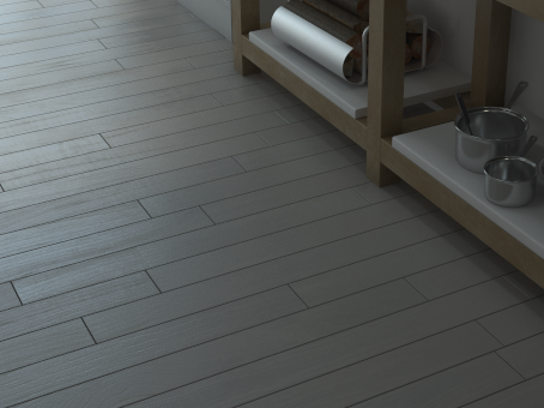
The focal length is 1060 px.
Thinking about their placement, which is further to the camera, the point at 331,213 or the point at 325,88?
the point at 325,88

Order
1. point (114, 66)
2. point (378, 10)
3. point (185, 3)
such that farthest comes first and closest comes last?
point (185, 3), point (114, 66), point (378, 10)

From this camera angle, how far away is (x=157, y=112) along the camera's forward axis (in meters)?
4.04

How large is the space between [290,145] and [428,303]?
103cm

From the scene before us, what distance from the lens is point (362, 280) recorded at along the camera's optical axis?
3.04 m

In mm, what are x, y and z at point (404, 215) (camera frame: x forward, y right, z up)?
(3345, 417, -36)

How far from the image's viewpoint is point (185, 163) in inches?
145

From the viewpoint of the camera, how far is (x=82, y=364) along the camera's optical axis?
9.05 feet

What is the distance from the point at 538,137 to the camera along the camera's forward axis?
331 cm

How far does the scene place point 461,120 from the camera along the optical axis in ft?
10.5

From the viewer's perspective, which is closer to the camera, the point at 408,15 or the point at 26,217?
the point at 26,217

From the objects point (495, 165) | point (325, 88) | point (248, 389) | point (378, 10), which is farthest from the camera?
point (325, 88)

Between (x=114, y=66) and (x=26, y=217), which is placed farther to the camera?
(x=114, y=66)

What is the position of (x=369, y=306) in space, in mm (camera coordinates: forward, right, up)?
(2934, 268, -277)

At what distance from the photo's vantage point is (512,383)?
2641 millimetres

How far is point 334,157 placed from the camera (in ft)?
12.1

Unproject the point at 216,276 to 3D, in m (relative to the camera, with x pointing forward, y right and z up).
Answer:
(3.08, -0.16, -0.20)

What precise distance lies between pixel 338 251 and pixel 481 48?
0.88 m

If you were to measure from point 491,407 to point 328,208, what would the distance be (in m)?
1.01

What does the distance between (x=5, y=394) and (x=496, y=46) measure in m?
1.87

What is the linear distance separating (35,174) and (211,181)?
60 centimetres

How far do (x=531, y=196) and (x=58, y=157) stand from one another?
1674 millimetres

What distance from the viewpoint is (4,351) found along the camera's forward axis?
111 inches
